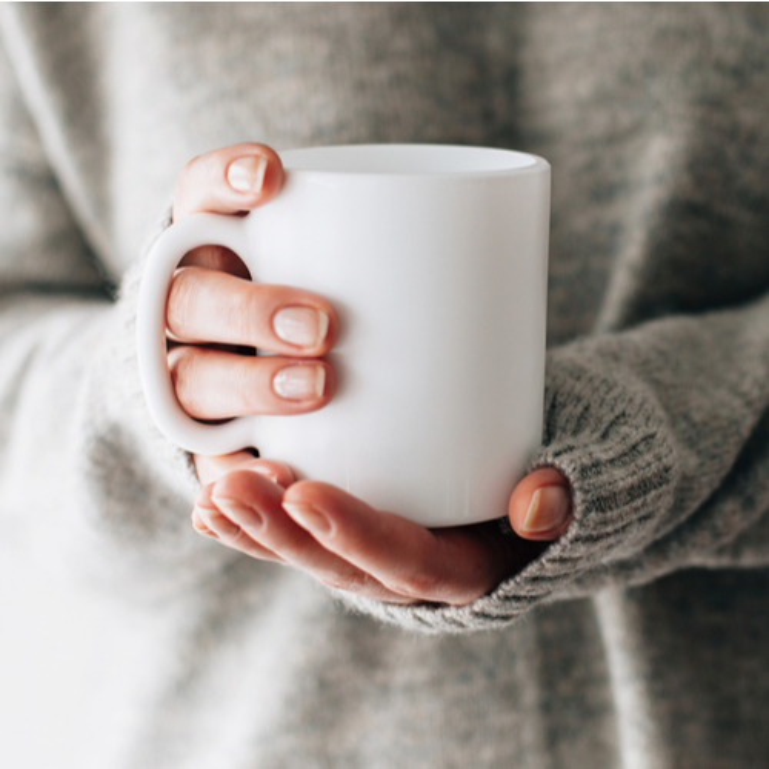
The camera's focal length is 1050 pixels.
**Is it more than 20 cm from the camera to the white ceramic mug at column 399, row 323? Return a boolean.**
true

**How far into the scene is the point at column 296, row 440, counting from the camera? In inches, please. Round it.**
Maybe 12 in.

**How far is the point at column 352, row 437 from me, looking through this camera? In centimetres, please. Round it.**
Depth: 29 cm.

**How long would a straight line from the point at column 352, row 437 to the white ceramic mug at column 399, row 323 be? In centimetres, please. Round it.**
That's roughly 3 cm.

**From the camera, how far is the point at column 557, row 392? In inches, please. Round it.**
Roughly 14 in from the viewpoint.

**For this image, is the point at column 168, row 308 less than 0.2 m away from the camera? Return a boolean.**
false

